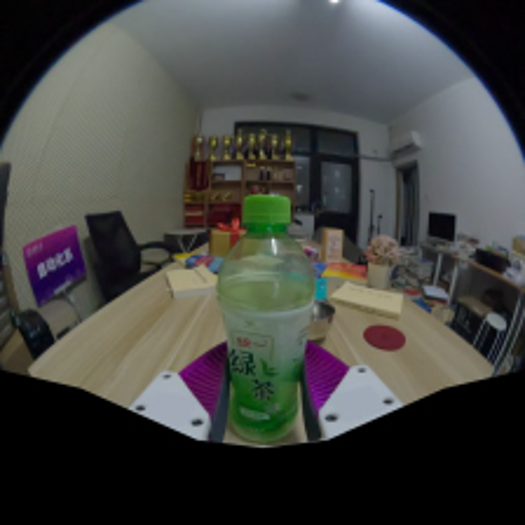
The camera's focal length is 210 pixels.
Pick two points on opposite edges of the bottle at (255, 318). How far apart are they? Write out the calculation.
Actual span ~ 4.4 cm
Edges: (223, 318), (310, 318)
Span in pixels = 310 - 223 = 87 px
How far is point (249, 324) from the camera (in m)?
0.093
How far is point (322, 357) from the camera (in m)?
0.111
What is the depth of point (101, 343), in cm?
23.7
